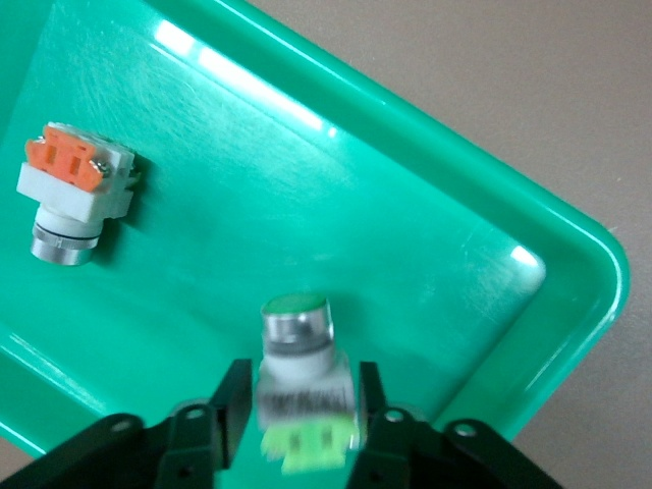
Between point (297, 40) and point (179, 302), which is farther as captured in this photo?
point (179, 302)

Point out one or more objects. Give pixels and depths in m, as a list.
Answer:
- green-faced button [299,382]: 0.139 m
- orange-faced button [74,192]: 0.174 m

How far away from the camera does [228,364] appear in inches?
8.45

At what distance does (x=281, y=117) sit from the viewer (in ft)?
0.612

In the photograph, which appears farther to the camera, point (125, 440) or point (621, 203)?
point (621, 203)

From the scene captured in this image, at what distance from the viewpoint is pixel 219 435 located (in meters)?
0.113

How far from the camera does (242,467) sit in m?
0.225

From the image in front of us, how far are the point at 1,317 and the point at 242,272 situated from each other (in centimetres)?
15.2

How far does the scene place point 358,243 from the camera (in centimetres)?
19.3

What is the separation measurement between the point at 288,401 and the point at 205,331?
0.304 ft

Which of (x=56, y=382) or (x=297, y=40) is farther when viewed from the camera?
(x=56, y=382)

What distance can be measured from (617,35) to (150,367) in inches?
10.87

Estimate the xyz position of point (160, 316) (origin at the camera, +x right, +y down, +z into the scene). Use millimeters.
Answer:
(-92, 37, 215)

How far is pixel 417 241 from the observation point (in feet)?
0.619

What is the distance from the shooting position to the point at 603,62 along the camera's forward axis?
16.5 centimetres

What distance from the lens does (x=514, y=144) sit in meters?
0.175

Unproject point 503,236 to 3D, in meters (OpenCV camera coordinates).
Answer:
(0.081, -0.006, 0.183)

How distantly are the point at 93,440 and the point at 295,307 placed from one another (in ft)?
0.244
